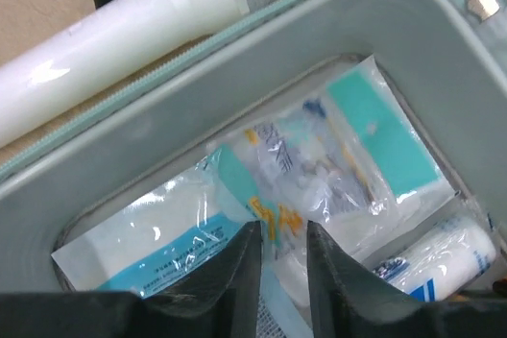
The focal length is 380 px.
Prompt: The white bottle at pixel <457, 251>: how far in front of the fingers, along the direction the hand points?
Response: 0.011 m more.

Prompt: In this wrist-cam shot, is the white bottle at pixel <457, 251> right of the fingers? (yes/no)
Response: Yes

